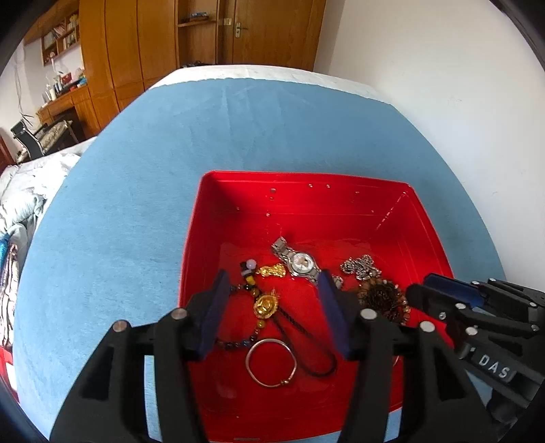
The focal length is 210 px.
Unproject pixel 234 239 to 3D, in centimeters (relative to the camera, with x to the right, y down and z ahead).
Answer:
(-4.5, 1.7, 23.6)

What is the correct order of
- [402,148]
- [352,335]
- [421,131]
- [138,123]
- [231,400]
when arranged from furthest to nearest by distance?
1. [421,131]
2. [402,148]
3. [138,123]
4. [231,400]
5. [352,335]

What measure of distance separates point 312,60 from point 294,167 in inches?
99.00

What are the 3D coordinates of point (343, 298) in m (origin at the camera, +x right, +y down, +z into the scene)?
(0.032, 0.034, 0.088)

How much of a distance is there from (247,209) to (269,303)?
0.380 feet

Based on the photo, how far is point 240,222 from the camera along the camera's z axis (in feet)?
0.820

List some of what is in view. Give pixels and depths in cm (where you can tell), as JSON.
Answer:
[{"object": "pendant", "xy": [266, 306], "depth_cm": 18.9}, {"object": "bangle", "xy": [271, 363]}, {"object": "watch", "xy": [300, 262], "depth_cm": 21.9}, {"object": "tray", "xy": [191, 245], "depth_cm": 15.7}]

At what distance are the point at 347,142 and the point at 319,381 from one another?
0.418 metres

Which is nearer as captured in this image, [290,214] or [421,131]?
[290,214]

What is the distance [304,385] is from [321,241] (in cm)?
16.4

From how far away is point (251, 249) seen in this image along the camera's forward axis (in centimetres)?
23.1

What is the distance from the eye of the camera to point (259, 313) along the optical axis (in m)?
0.186

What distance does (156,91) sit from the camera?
0.528 meters

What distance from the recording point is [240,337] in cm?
17.5

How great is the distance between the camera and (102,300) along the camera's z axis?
0.169 m

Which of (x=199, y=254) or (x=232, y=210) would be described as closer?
(x=199, y=254)

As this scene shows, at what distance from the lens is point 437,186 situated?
1.208ft

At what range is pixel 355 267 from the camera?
22.3 centimetres
